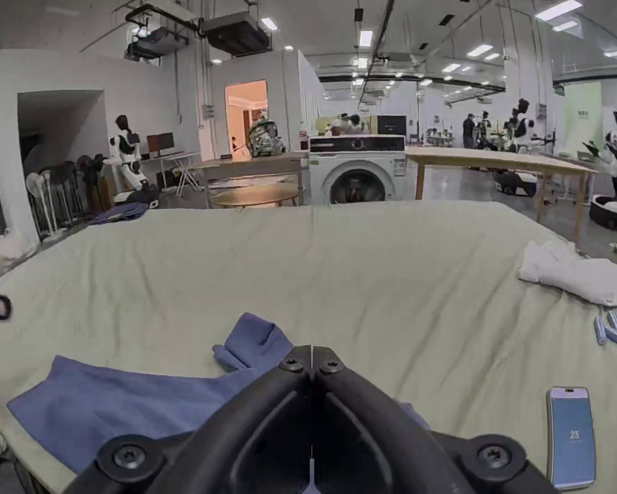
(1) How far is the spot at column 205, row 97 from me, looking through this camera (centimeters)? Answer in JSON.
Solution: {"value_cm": 561.7}
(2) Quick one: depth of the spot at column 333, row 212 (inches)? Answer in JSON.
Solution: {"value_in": 39.2}
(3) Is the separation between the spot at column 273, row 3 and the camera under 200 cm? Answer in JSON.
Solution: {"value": false}
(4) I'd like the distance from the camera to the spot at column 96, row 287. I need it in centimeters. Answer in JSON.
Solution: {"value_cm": 54.7}
